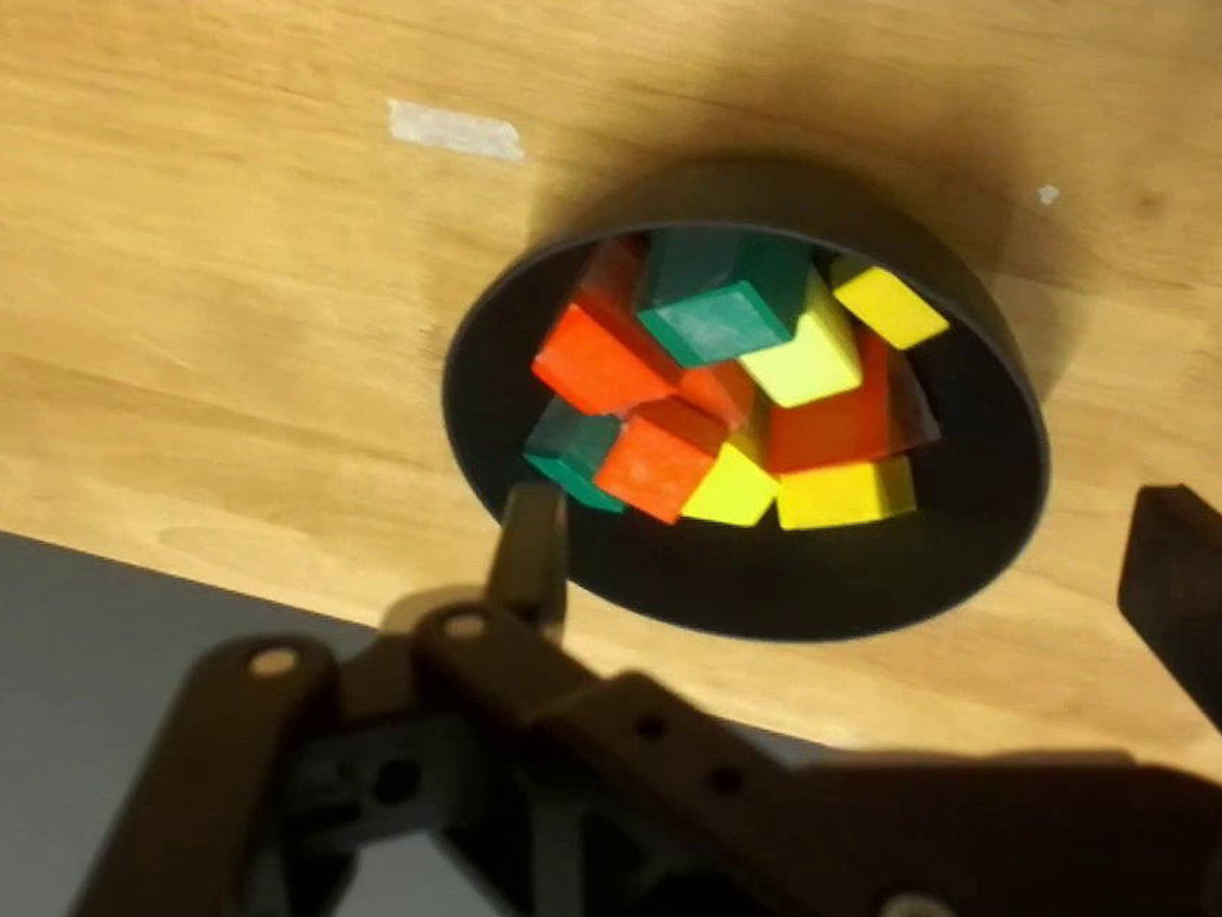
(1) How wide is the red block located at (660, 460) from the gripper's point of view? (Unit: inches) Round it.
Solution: 1 inch
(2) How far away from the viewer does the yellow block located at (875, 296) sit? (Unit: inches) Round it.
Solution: 12 inches
